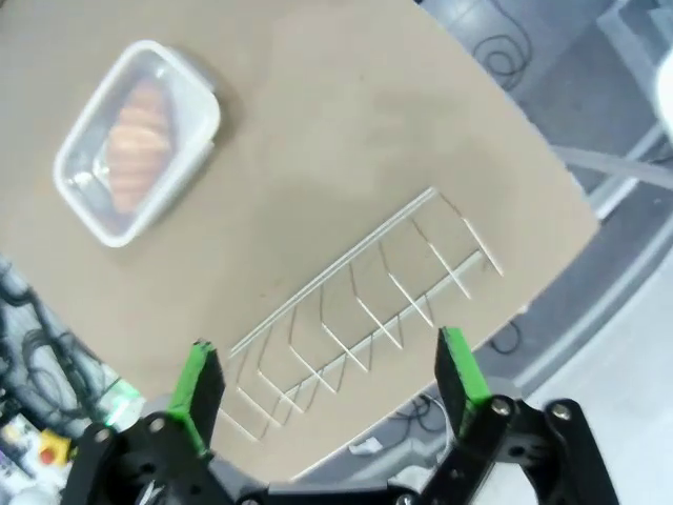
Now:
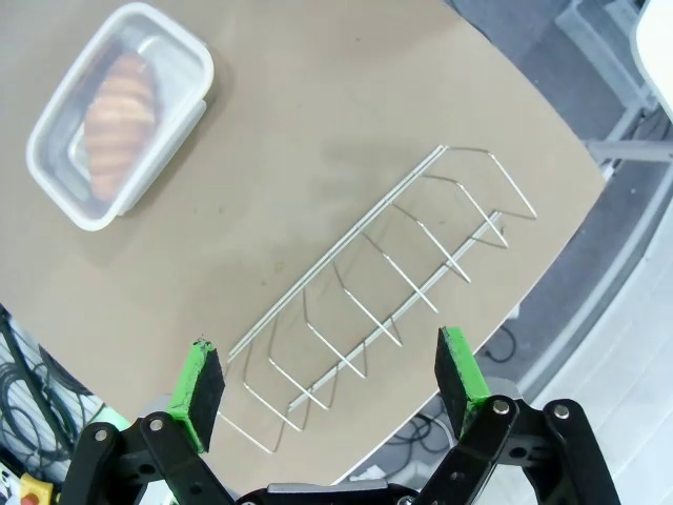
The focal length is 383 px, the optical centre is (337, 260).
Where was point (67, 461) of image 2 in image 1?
[86, 419]
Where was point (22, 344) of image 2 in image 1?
[50, 315]
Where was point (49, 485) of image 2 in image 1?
[68, 440]
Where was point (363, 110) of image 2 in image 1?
[361, 149]
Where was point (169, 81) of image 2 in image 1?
[184, 109]
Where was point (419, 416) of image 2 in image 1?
[418, 396]
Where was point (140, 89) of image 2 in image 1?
[156, 120]
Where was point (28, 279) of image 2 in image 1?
[59, 270]
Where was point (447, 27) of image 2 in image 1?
[452, 68]
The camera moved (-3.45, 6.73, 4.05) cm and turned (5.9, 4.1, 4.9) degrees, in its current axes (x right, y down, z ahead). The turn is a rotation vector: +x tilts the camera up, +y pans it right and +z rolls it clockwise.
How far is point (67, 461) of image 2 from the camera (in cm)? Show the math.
Same point in image 1: (86, 419)
Lens distortion: too large to triangulate
Estimated depth: about 57.4 cm
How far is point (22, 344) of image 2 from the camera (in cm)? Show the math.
Same point in image 1: (50, 315)
Lens distortion: too large to triangulate
Estimated depth: about 52.0 cm
